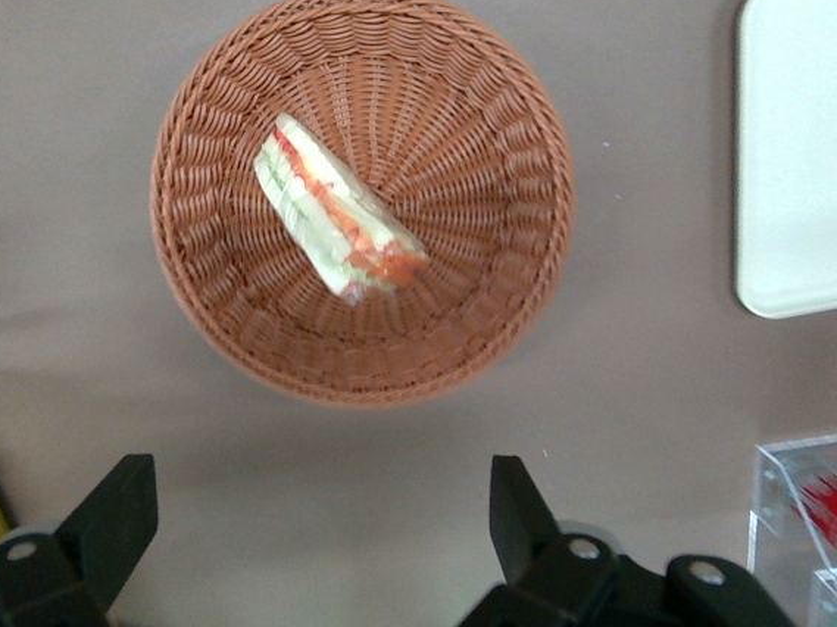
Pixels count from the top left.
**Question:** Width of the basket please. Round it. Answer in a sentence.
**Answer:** I'd say 29 centimeters.

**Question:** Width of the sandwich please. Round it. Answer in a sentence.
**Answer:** I'd say 6 centimeters.

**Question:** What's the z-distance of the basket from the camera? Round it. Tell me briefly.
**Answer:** About 42 centimeters.

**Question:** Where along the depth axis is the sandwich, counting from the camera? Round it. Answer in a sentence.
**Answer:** That's 34 centimeters.

